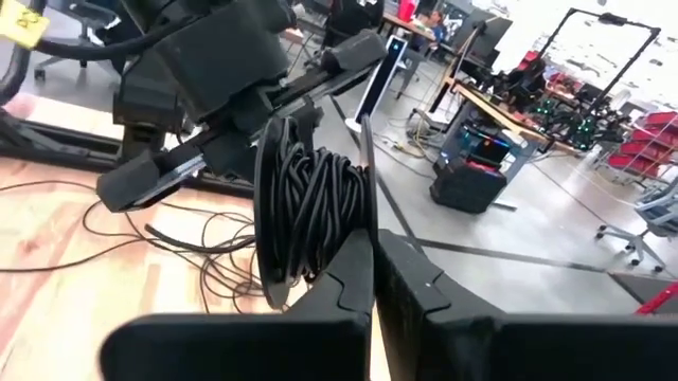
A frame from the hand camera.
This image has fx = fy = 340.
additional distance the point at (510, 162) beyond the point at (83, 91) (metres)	1.39
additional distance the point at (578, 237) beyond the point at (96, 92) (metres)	1.23
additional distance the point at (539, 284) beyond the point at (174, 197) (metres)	1.82
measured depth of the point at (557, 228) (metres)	3.31
